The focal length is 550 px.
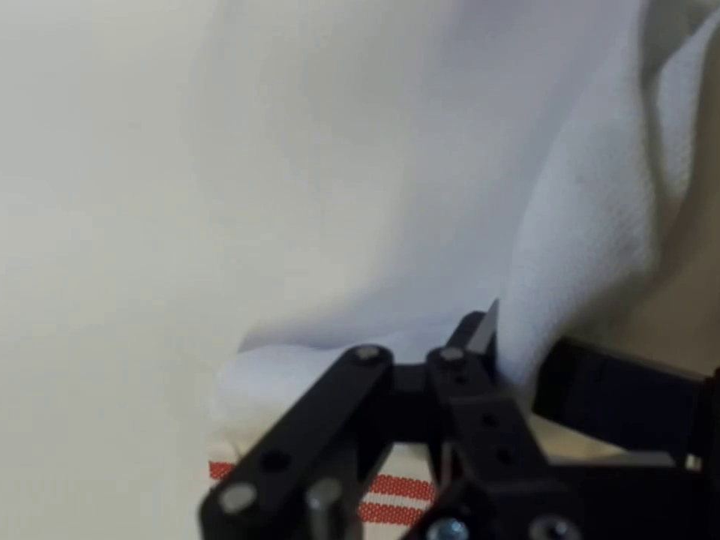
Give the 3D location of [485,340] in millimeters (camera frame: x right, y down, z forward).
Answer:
(32, 18, 137)

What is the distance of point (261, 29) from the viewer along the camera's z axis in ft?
0.59

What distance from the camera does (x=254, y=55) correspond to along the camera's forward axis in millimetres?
182

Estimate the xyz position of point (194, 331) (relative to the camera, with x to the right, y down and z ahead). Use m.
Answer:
(-0.065, 0.025, 0.225)

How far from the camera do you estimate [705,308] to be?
0.552ft

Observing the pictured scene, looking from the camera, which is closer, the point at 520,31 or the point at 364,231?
the point at 520,31

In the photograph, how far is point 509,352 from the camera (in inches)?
5.27

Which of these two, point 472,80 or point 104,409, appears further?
point 104,409

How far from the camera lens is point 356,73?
0.18 meters

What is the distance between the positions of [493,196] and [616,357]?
77 mm

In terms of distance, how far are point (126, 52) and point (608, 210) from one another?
0.16 metres

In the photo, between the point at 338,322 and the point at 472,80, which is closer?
the point at 472,80

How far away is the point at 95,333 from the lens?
0.23m

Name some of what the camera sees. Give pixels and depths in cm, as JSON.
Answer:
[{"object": "cloth", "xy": [584, 210], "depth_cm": 13.1}]

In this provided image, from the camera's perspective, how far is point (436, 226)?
193 mm

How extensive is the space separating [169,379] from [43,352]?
0.05m

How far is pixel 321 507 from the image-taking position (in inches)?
3.52

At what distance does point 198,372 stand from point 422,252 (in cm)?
10.7
